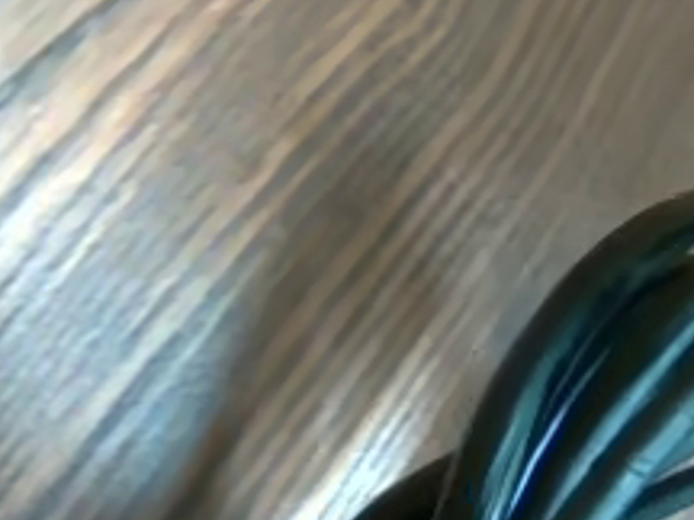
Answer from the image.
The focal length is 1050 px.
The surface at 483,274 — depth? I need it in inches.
6.9 inches
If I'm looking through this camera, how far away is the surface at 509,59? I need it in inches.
6.9 inches
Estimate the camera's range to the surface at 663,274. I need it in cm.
9.2 centimetres
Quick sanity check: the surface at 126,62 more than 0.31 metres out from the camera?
No
